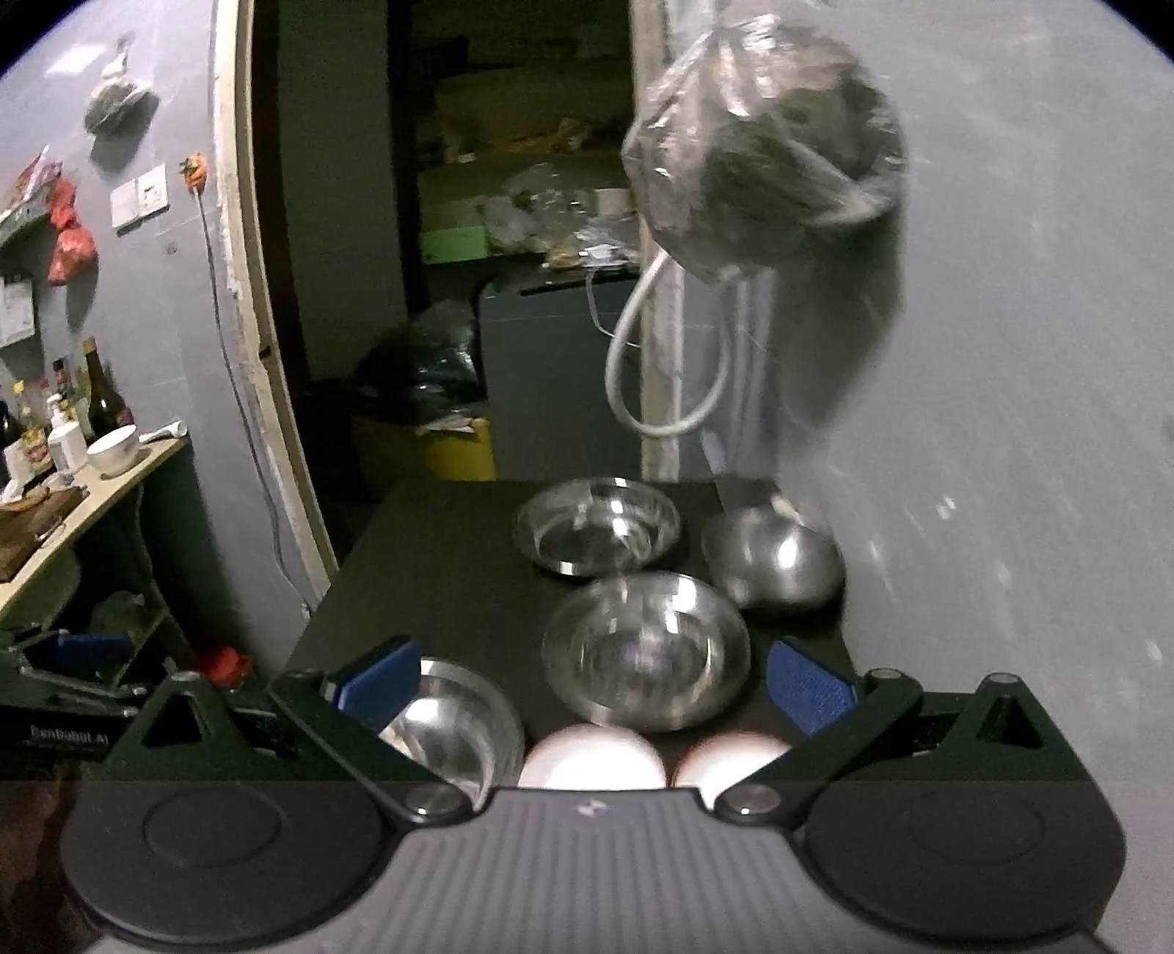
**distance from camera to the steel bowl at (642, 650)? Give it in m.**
About 0.430 m.

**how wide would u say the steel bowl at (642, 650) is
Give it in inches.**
About 6.2 in.

